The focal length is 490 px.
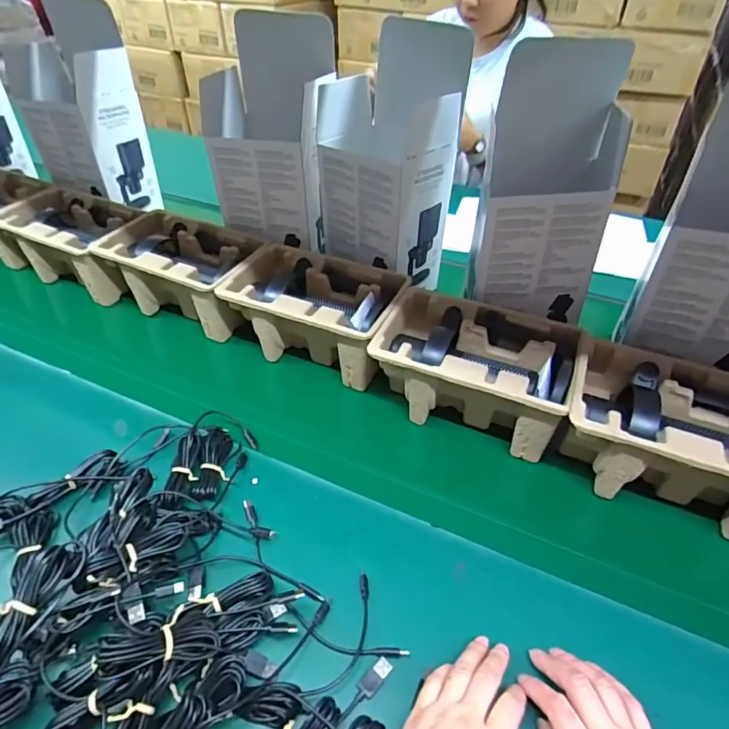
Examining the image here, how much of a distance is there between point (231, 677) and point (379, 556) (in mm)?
172

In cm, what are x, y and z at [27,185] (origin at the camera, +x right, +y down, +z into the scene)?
(-60.7, -32.1, 88.1)

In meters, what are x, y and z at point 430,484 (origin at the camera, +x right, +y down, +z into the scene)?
(0.084, 0.152, 0.618)

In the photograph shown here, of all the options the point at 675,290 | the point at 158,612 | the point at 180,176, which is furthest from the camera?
the point at 180,176

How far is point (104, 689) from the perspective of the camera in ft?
1.205

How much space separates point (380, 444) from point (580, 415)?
0.264m

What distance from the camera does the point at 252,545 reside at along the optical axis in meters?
0.485

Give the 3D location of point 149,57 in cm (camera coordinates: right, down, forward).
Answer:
(-87.5, -124.8, 199.0)

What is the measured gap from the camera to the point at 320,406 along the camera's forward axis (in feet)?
2.290

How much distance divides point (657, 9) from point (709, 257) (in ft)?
4.688

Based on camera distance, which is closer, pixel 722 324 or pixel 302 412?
pixel 722 324

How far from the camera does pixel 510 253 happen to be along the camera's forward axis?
614 millimetres

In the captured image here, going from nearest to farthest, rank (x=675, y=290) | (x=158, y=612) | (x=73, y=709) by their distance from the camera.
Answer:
(x=73, y=709)
(x=158, y=612)
(x=675, y=290)

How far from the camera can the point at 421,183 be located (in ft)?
2.160

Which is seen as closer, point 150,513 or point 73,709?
point 73,709

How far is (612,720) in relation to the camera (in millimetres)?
344

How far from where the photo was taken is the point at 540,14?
1.097m

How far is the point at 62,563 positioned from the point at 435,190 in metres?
0.614

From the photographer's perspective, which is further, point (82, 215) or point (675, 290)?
point (82, 215)

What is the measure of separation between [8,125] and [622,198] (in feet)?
6.481

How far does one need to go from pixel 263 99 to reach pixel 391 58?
21.0cm

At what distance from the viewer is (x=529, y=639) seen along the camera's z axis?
1.434ft

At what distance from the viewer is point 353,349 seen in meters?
0.601
